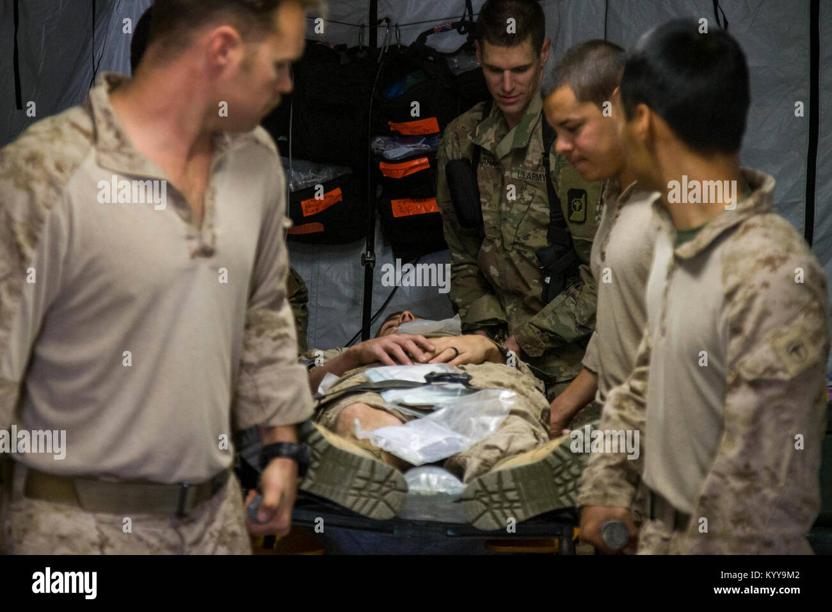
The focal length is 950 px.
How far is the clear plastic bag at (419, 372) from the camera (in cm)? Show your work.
Endpoints: (365, 376), (463, 371)
Real span ≈ 26.0 cm
Apparent span = √((463 - 365)² + (376 - 371)²) = 98 px
Distance = focal length · real span / apparent span = 950 · 26.0 / 98 = 252.0 cm
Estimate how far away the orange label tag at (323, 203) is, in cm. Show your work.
Endpoints: (301, 210), (341, 195)
Real span ≈ 15.3 cm
Apparent span = √((341 - 301)² + (210 - 195)²) = 43 px
Distance = focal length · real span / apparent span = 950 · 15.3 / 43 = 338.0 cm
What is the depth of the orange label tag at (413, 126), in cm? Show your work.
Endpoints: (389, 129), (438, 125)
Real span ≈ 18.3 cm
Apparent span = √((438 - 389)² + (129 - 125)²) = 49 px
Distance = focal length · real span / apparent span = 950 · 18.3 / 49 = 354.8 cm
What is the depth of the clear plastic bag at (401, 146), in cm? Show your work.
Endpoints: (371, 148), (437, 148)
Real span ≈ 24.5 cm
Apparent span = 437 - 371 = 66 px
Distance = focal length · real span / apparent span = 950 · 24.5 / 66 = 352.7 cm
